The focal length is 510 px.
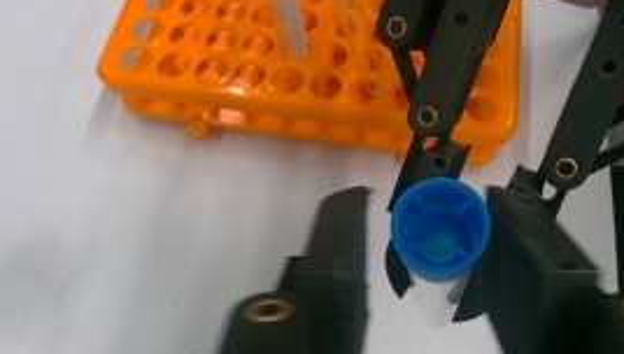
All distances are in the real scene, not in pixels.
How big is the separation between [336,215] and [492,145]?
207 mm

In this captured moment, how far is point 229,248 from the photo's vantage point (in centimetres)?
30.7

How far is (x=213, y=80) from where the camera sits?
0.307 metres

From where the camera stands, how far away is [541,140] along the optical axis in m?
0.320

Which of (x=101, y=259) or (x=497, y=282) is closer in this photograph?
(x=497, y=282)

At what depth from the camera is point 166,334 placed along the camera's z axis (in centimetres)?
28.9

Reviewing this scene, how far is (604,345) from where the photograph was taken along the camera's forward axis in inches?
2.47

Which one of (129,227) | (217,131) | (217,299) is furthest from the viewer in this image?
(217,131)

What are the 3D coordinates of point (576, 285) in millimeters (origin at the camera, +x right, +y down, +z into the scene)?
(40, 16, 71)

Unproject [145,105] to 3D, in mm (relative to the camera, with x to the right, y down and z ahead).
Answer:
(-101, -44, 329)

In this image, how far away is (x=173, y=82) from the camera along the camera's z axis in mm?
299

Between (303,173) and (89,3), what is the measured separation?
21.1 cm

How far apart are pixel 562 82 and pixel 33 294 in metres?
0.360

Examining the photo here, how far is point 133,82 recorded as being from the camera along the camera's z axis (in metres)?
0.303

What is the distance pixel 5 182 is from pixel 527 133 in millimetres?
333

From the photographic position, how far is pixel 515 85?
0.931 feet

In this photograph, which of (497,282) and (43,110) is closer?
(497,282)
